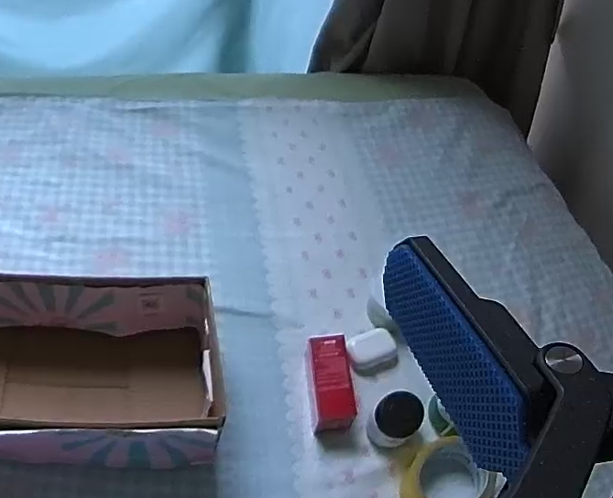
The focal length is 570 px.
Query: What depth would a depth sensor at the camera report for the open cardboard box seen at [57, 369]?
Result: 586 millimeters
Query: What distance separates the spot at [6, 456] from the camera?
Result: 491 millimeters
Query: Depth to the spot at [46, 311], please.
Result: 585 millimeters
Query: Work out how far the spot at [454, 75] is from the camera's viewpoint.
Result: 1147 millimeters
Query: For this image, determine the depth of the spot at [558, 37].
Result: 1042 millimeters
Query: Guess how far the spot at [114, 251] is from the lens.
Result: 710 millimeters
